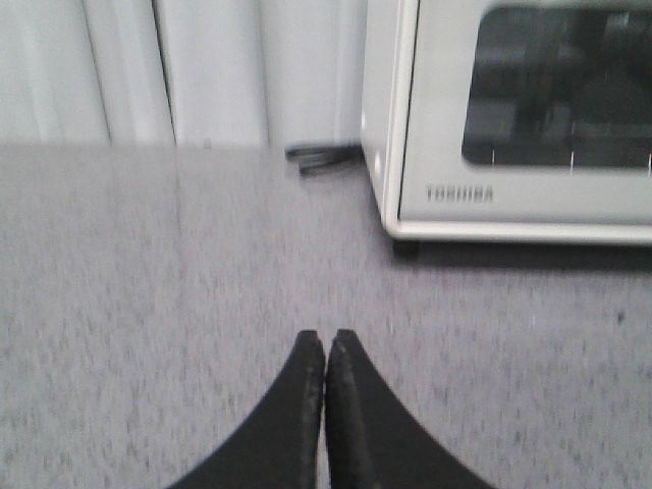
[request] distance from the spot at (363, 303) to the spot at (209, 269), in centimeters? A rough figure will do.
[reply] ~11 centimeters.
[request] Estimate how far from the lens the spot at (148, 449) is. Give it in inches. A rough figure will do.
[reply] ~8 inches.
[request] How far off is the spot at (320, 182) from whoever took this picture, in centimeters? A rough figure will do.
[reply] ~48 centimeters.
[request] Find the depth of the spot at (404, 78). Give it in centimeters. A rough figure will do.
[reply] ~28 centimeters.
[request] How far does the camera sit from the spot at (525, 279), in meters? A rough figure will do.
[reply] ~0.32 meters.
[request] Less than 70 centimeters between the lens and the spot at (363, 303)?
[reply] Yes.
